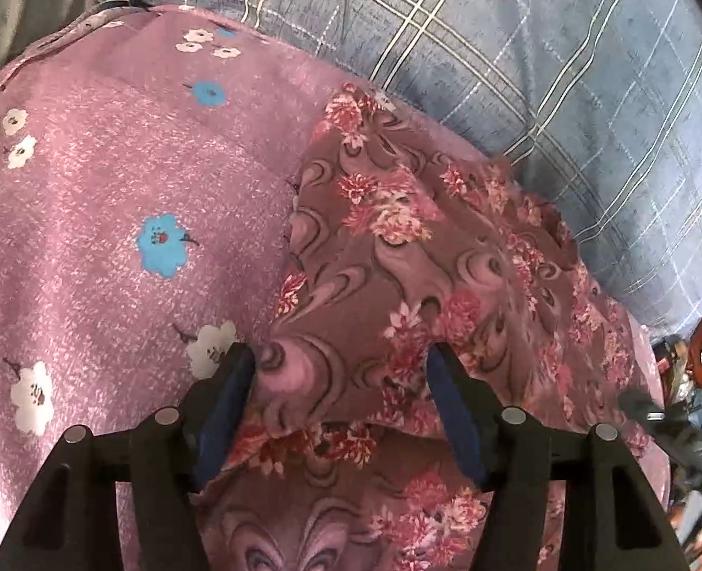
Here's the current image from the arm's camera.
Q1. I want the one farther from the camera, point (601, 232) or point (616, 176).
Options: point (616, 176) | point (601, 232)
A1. point (601, 232)

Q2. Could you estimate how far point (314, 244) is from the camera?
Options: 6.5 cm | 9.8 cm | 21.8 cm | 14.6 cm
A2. 14.6 cm

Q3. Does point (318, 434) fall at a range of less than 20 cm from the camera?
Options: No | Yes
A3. Yes

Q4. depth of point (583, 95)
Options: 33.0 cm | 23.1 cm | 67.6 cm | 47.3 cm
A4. 23.1 cm

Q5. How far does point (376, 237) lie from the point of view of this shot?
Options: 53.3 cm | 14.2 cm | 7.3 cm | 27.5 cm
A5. 14.2 cm

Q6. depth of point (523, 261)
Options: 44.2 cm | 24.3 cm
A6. 24.3 cm

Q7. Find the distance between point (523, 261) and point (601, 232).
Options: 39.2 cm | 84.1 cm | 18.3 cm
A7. 18.3 cm

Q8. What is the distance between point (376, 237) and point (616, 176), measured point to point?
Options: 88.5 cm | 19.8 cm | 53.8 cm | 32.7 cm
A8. 32.7 cm

